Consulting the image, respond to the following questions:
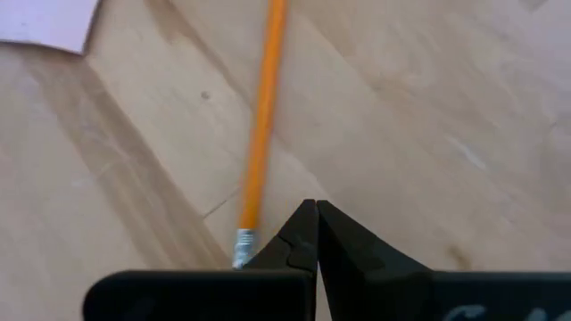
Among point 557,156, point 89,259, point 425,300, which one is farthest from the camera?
point 557,156

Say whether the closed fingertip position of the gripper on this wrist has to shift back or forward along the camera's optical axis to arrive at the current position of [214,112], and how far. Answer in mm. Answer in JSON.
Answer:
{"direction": "forward", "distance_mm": 19}

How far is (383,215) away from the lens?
0.401 feet

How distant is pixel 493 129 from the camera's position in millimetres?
134

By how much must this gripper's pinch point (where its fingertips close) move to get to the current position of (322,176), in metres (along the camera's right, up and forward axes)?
(0.005, 0.012, 0.015)

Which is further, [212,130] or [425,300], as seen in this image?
[212,130]

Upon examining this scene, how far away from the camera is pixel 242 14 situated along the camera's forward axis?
0.139 metres

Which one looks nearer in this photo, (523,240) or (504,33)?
(523,240)

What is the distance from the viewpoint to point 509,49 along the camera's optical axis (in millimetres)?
144

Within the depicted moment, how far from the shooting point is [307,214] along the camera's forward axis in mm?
89

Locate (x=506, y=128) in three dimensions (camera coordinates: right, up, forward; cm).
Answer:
(10.3, 1.5, 13.4)

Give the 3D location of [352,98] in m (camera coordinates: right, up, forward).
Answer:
(0.031, 0.029, 0.133)

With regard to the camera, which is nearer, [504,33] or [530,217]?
[530,217]

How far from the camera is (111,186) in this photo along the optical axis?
0.389 feet

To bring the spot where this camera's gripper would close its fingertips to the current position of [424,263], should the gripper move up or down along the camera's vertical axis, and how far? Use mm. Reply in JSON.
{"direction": "down", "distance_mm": 24}

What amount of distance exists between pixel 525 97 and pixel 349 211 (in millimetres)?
104

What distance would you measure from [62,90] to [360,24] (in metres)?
0.141

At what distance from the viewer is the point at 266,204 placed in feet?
0.395

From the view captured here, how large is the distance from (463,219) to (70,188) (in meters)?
0.166

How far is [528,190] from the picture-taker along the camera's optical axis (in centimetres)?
12.8

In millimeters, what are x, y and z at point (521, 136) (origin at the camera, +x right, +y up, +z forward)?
(110, 12, 134)

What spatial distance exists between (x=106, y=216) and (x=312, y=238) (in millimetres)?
90

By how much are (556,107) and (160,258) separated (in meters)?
0.193

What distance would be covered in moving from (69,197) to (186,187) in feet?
0.156

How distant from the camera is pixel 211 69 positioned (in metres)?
0.132

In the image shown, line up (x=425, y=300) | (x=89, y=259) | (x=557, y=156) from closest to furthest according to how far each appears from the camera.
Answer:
(x=425, y=300) < (x=89, y=259) < (x=557, y=156)

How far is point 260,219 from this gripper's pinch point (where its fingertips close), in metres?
0.024
